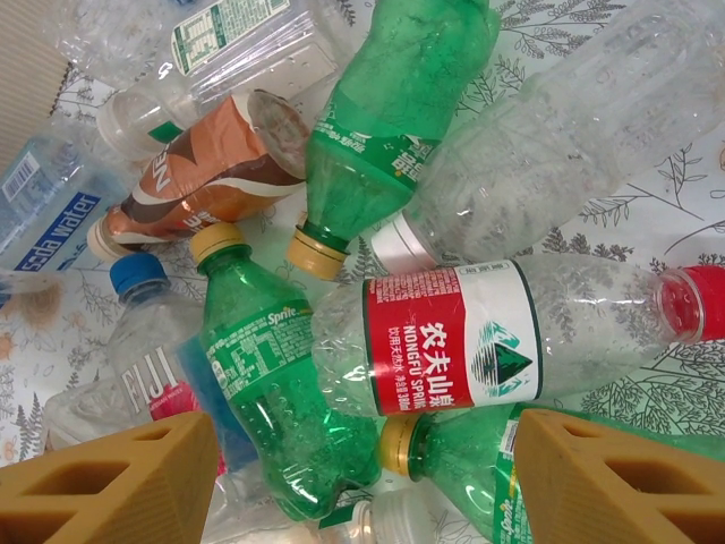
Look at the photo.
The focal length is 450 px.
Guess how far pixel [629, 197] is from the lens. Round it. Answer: about 0.22m
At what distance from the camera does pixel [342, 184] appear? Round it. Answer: about 0.21m
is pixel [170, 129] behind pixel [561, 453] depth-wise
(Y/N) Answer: Y
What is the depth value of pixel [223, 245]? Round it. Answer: about 0.24m
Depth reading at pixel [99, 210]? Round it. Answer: about 0.30m
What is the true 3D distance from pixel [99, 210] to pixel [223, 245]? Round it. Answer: about 0.12m
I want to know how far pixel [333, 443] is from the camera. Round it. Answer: about 0.21m
